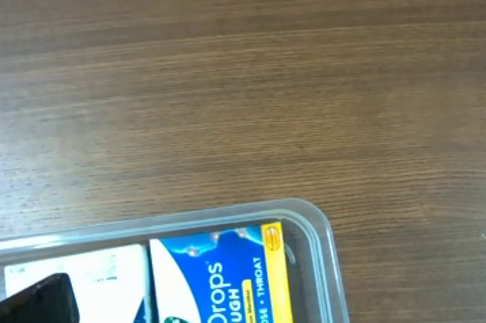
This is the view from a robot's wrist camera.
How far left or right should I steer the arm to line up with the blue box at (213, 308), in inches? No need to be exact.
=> 2 inches left
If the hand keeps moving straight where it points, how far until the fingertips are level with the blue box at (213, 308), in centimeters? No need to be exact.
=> around 12 centimeters
